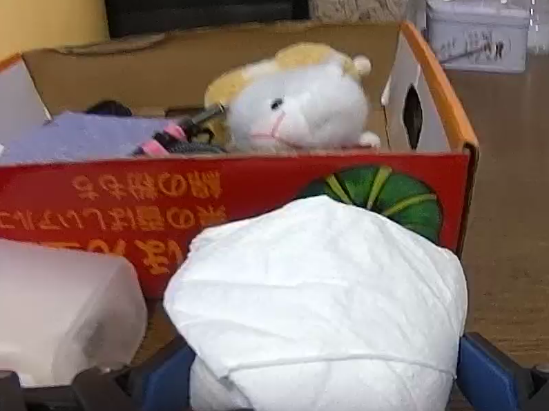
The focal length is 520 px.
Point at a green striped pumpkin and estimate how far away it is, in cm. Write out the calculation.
Pixel: (386, 197)
Endpoints: (325, 176), (442, 215)
Apparent span = √((442 - 325)² + (215 - 176)²) = 123 px
Real span ≈ 4.3 cm
Depth = focal length × real span / apparent span = 520 × 4.3 / 123 = 18.2 cm
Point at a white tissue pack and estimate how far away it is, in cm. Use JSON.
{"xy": [322, 329], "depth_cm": 11.1}
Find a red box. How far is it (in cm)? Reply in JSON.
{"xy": [150, 205], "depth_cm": 18.0}
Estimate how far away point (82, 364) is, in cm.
14.8
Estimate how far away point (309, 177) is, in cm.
17.2
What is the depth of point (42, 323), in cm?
14.7
